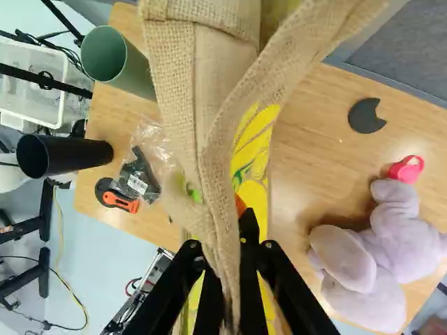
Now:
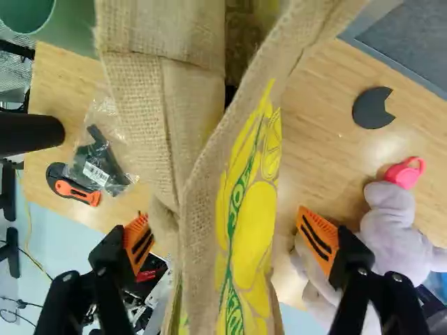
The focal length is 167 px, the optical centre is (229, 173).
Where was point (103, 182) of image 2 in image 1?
[143, 191]
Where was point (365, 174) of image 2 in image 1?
[369, 173]
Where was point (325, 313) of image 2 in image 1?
[344, 300]
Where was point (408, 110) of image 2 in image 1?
[400, 115]
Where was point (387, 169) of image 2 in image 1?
[389, 168]
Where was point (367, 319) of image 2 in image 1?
[381, 301]
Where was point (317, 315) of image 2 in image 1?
[335, 303]
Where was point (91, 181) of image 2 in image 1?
[133, 191]
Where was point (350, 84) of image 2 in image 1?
[344, 98]
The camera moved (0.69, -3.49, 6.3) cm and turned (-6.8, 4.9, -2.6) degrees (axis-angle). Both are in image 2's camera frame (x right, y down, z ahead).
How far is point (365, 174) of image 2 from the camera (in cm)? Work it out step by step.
Match in image 1: (369, 173)
Lens distortion: small
With the camera's turn undone = (369, 173) rotated by (6.8, -4.9, 2.6) degrees = (347, 159)
Parallax in x = 347 − 365 = -18 px
Pixels from centre = 347 − 229 = 118 px
Depth = (focal length × move right − pixels from centre × move ahead) / parallax = (167 × 0.69 − 118 × 6.3) / (-18) = (115.23 − 743.4) / (-18) = -628.17 / (-18) = 34.9 cm
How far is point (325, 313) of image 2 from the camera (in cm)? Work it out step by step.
Match in image 1: (344, 300)
Lens distortion: small
With the camera's turn undone = (344, 300) rotated by (6.8, -4.9, 2.6) degrees = (312, 270)
Parallax in y = 270 − 313 = -43 px
Pixels from centre = 270 − 173 = 97 px
Depth = (focal length × move down − pixels from centre × move ahead) / parallax = (167 × (-3.49) − 97 × 6.3) / (-43) = (-582.83 − 611.1) / (-43) = -1193.93 / (-43) = 27.8 cm
